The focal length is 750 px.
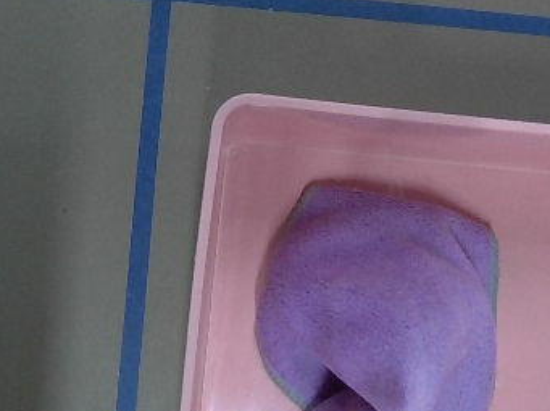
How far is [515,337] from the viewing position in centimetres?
40.1

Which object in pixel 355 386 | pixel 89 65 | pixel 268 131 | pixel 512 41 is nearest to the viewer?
pixel 355 386

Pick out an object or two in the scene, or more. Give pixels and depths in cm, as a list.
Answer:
- pink bin (228, 276): 38.2 cm
- crumpled purple cloth (381, 340): 30.8 cm

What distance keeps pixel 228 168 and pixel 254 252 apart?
0.148 ft

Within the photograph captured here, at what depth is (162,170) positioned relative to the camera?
0.381 metres

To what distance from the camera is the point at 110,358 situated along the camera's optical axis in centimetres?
38.0

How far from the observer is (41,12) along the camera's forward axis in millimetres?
372

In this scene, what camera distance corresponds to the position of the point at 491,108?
400 millimetres

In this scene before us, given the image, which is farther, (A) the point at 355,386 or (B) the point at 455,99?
(B) the point at 455,99

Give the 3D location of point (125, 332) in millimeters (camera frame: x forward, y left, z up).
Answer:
(381, 77, -65)

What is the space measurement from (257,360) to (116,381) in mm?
72

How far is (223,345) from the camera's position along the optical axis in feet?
1.257

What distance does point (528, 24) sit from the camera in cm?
40.0

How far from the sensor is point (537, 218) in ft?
1.314

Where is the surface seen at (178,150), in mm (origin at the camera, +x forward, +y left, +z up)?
(381, 50, 28)

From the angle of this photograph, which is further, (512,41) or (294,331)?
(512,41)

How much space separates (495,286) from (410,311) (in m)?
0.091

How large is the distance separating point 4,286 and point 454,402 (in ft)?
0.754
